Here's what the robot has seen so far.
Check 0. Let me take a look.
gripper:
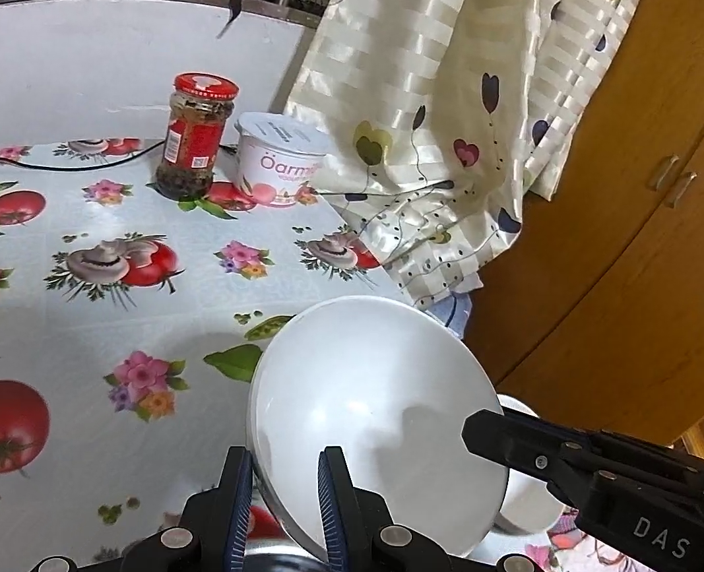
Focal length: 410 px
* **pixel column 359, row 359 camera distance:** 17.2 cm
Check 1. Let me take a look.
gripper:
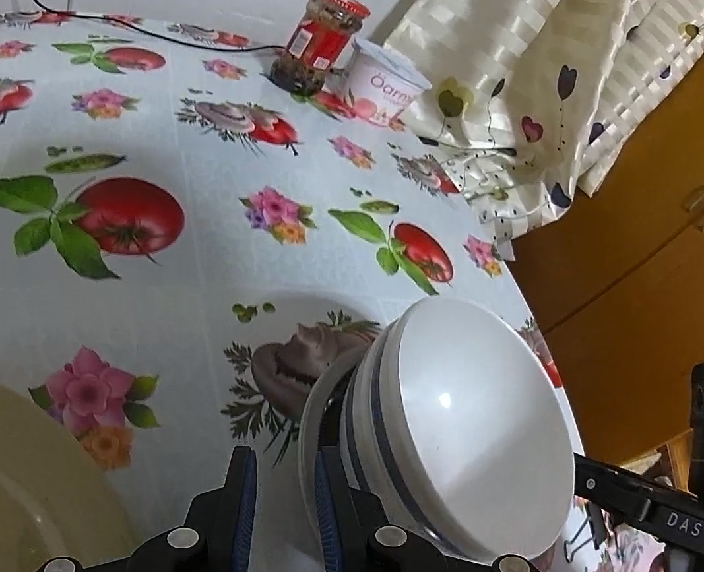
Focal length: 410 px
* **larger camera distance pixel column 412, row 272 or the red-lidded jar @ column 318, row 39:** The red-lidded jar @ column 318, row 39
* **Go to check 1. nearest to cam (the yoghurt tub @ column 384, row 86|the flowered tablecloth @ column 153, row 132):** The flowered tablecloth
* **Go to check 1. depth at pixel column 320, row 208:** 31.2 cm
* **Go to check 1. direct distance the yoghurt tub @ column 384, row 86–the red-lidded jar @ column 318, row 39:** 10.3 cm
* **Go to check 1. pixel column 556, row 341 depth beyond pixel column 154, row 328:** 80.4 cm
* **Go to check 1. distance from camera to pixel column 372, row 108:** 48.5 cm
